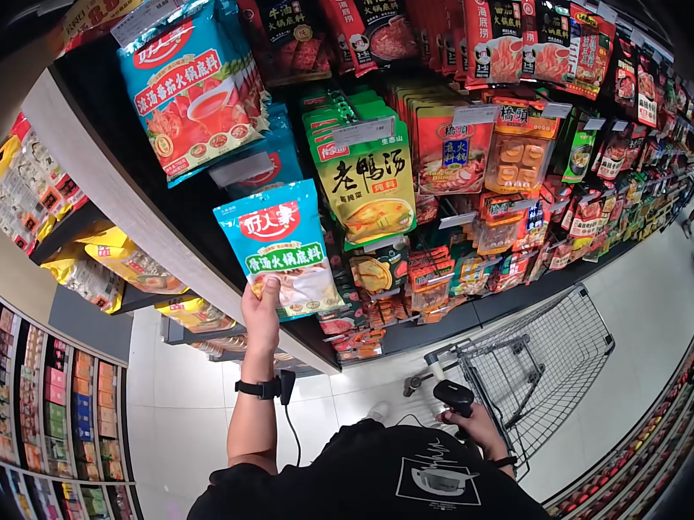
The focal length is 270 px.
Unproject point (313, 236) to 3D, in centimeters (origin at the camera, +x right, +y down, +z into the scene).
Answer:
(-5.2, -3.6, 41.2)

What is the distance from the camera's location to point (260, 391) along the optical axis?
16.71 inches

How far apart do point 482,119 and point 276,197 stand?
1.247 ft

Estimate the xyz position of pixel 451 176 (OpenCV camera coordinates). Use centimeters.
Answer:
(24.5, -19.5, 56.9)

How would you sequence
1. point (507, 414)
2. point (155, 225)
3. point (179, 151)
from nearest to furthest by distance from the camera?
1. point (179, 151)
2. point (155, 225)
3. point (507, 414)

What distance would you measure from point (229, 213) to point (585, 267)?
7.964 feet

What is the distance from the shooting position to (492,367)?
105.6 cm

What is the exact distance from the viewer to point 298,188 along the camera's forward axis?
0.39m

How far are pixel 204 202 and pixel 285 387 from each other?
0.38 metres

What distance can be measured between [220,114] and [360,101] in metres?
0.33

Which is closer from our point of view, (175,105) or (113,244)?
(175,105)

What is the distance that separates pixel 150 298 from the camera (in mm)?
549

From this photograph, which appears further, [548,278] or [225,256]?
[548,278]

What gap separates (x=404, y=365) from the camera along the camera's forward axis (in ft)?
5.12

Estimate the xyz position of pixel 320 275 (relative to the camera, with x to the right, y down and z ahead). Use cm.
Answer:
(-4.5, 2.7, 44.8)

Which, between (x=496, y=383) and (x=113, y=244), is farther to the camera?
(x=496, y=383)

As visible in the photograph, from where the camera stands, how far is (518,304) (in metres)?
1.50

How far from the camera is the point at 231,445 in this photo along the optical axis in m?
0.37

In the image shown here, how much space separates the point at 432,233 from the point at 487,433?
870 mm

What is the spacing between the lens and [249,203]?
0.39m

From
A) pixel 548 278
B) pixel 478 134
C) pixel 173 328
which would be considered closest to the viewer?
pixel 478 134

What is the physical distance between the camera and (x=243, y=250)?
41.5cm

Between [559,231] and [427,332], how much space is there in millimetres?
947
